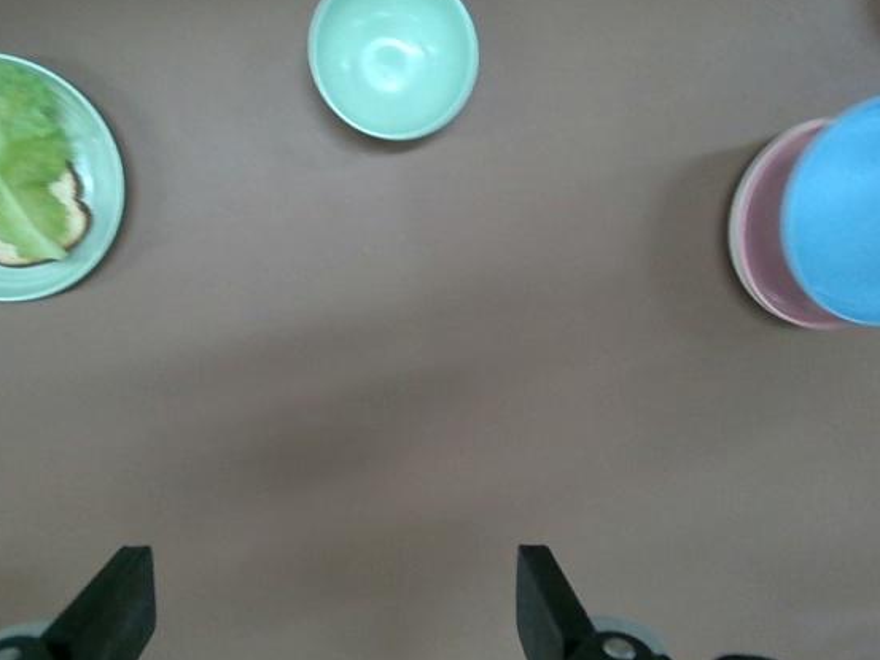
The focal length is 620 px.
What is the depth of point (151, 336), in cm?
56.2
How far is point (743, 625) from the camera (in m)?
0.69
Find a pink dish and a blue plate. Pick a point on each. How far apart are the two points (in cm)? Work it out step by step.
Pink dish: pixel (755, 223), depth ≈ 58.0 cm
Blue plate: pixel (393, 37), depth ≈ 52.8 cm
Gap in the image plane ≈ 37.6 cm
Depth gap = 58.0 - 52.8 = 5.2 cm
Straight-line distance = sqrt(gap in the image plane^2 + depth gap^2) = sqrt(37.6^2 + 5.2^2) = 38.0 cm
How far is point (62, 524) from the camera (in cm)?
58.1
